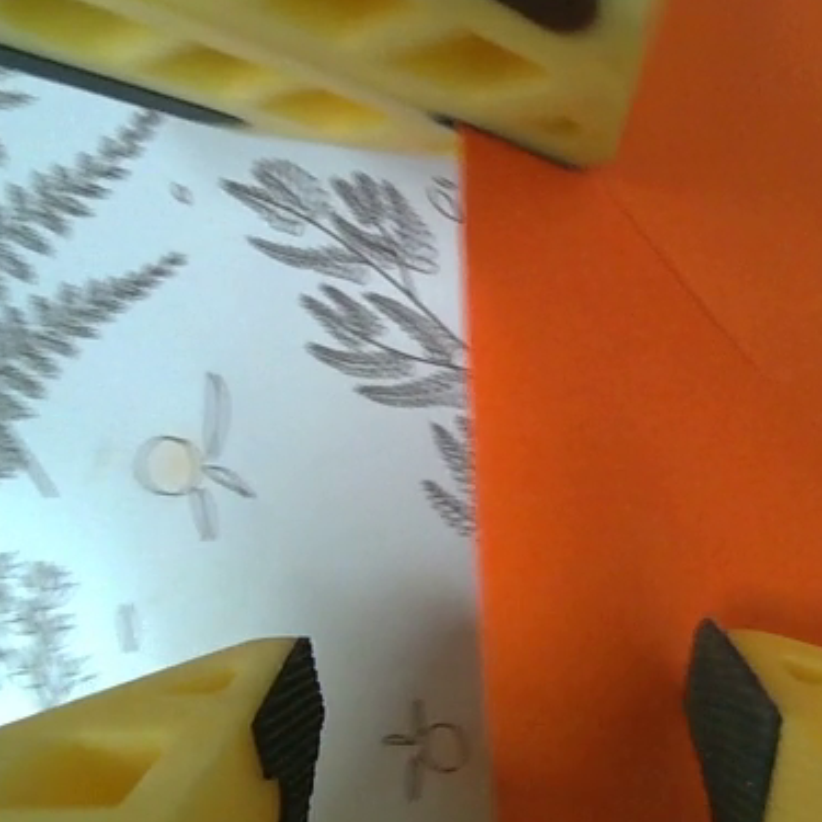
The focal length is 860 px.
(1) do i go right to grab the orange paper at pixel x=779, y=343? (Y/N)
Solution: Y
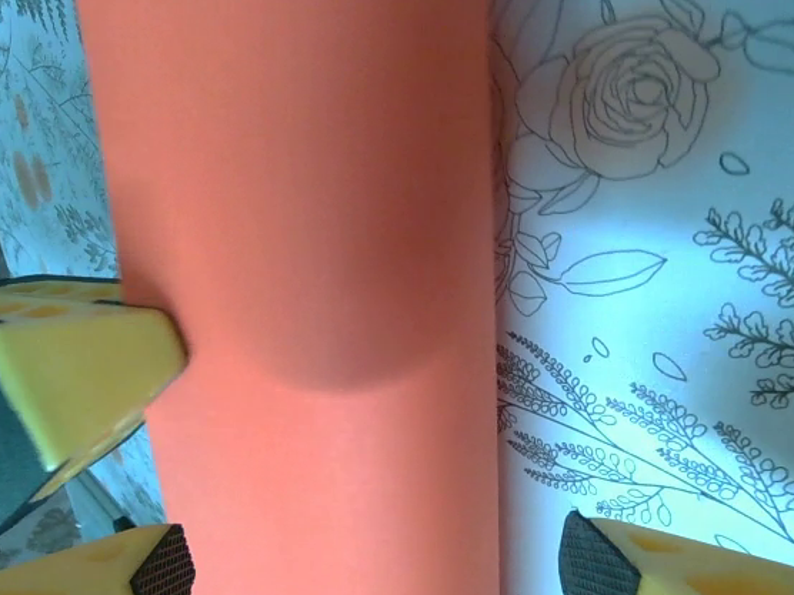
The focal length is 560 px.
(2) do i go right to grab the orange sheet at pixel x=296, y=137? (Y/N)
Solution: N
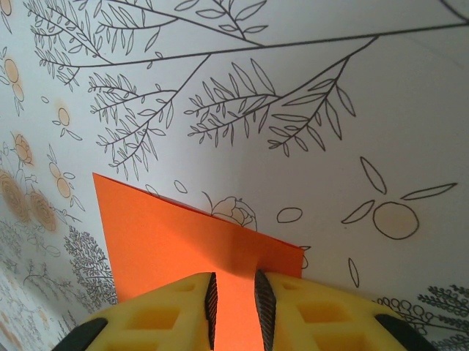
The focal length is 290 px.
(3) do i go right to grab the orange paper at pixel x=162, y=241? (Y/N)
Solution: N
